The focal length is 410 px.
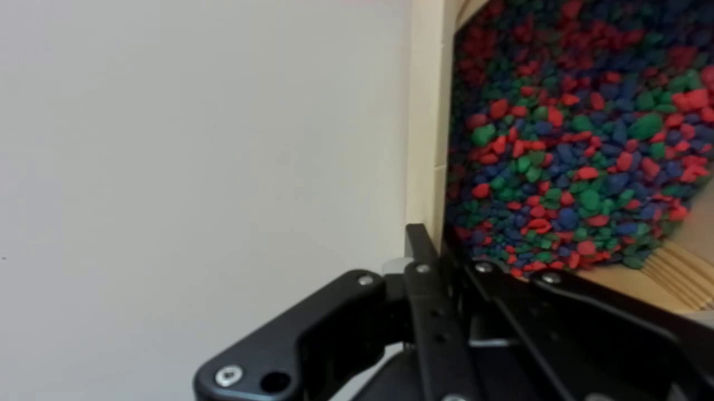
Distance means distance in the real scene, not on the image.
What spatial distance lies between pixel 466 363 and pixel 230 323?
0.178 meters

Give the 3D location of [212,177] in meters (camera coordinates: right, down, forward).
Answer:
(-0.075, -0.012, 0.207)

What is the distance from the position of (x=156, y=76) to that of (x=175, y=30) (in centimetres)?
2.3

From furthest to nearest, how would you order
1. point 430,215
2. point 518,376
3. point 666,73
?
1. point 666,73
2. point 430,215
3. point 518,376

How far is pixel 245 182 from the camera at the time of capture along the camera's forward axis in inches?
8.23

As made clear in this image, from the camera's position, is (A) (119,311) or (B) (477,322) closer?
(B) (477,322)

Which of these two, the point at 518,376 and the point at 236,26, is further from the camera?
the point at 236,26

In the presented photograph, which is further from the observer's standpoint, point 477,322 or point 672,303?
point 672,303

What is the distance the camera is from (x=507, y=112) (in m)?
0.192

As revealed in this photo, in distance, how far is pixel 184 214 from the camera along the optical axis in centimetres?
21.1

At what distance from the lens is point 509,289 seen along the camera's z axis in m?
0.116

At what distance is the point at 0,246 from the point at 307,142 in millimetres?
164

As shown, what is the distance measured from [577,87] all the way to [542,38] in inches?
1.14

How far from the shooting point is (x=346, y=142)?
208mm

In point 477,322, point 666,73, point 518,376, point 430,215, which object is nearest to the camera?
point 518,376

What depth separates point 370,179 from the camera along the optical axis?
0.213 meters

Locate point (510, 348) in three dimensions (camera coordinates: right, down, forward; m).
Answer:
(0.035, 0.034, 0.095)

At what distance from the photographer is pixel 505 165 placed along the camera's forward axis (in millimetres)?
200

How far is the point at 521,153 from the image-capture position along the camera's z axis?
197 mm

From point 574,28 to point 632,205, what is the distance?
0.311ft

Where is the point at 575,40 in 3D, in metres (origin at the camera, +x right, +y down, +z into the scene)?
(0.096, -0.073, 0.183)

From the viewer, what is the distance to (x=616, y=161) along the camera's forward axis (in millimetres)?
202

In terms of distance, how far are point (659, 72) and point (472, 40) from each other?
0.298ft
